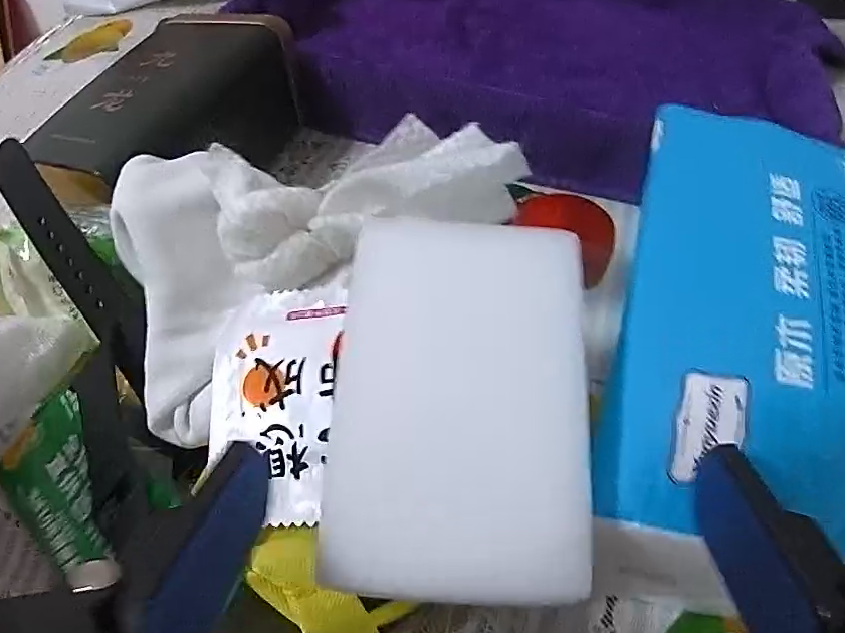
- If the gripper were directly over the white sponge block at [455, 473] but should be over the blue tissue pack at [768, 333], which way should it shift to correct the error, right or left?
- Right.
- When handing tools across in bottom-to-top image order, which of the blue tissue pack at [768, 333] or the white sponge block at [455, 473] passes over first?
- The white sponge block.
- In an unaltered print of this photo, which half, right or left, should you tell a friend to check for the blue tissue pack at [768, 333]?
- Right.
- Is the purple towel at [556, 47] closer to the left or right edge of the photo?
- Right.
